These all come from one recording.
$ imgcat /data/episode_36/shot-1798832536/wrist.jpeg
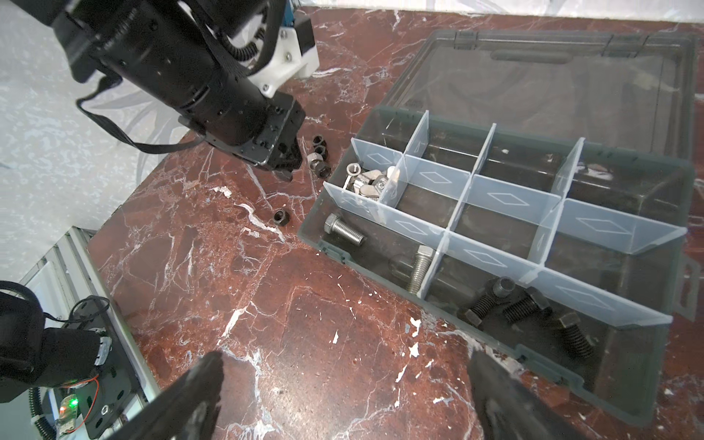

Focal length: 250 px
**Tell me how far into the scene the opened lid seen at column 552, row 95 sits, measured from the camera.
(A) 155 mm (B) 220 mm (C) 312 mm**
C

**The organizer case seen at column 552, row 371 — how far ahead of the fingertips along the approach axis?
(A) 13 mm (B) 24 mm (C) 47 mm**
C

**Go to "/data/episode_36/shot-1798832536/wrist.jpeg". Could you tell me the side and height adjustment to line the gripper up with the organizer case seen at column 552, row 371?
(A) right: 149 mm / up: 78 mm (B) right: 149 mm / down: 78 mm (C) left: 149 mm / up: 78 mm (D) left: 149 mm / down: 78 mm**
B

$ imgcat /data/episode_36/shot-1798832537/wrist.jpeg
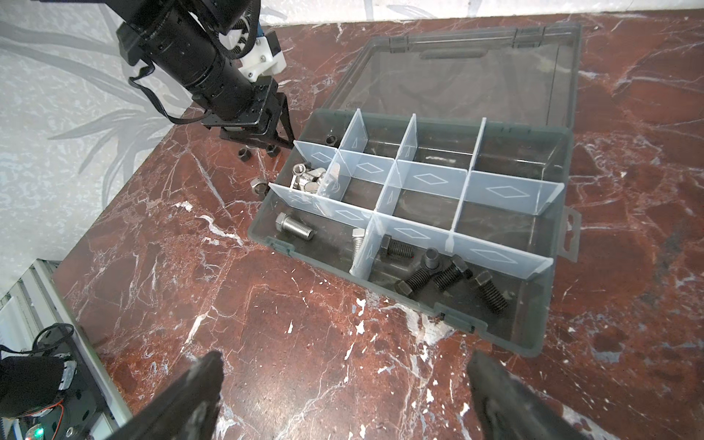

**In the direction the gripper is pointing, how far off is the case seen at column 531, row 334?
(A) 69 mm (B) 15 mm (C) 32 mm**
A

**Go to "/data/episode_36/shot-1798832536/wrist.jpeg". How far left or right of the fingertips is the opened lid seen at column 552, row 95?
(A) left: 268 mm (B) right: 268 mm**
B

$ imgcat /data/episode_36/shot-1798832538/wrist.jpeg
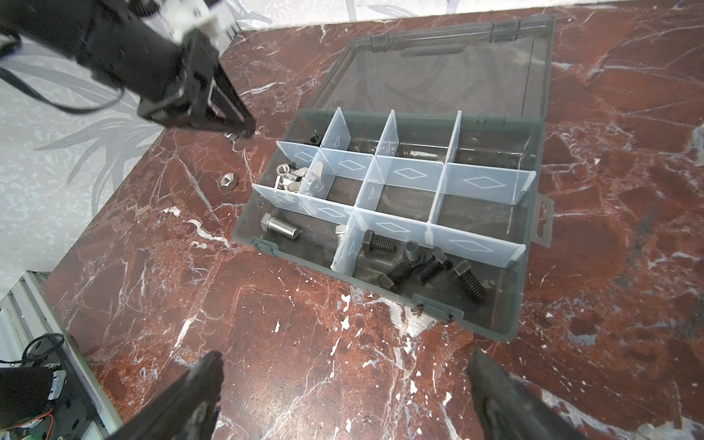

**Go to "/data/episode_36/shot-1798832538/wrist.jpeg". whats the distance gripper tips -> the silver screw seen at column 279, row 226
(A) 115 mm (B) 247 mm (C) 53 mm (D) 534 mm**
B

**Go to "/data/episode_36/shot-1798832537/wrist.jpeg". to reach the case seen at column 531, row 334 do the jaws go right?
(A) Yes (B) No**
A

